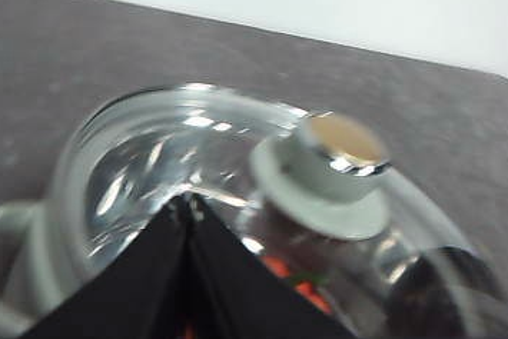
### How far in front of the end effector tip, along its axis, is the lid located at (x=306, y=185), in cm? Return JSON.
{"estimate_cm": 15}

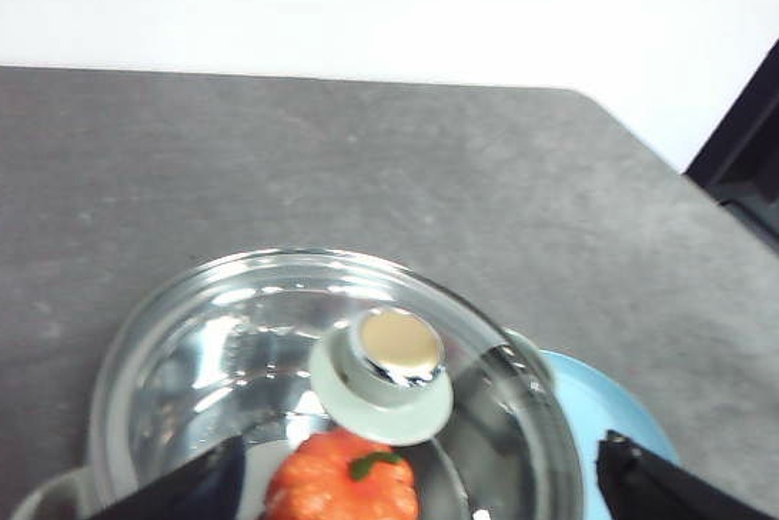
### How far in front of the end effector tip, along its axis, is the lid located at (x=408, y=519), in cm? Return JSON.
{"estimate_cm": 16}

